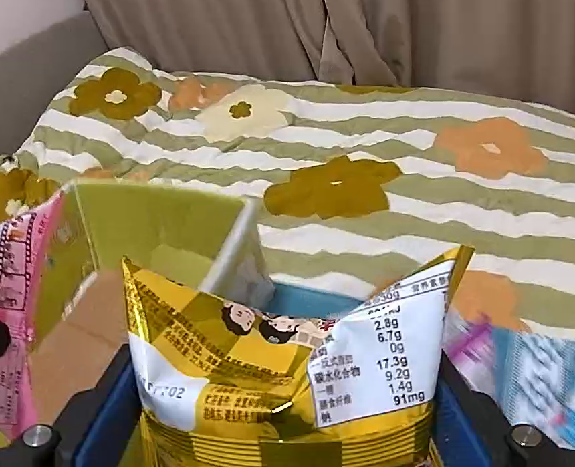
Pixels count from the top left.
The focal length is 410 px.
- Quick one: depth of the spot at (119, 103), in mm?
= 1185
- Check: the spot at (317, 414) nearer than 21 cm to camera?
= yes
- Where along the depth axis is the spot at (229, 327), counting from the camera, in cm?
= 11.4
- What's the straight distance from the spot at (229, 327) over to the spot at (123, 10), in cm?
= 168.6
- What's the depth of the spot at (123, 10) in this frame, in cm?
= 137.4
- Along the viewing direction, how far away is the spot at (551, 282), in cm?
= 59.0
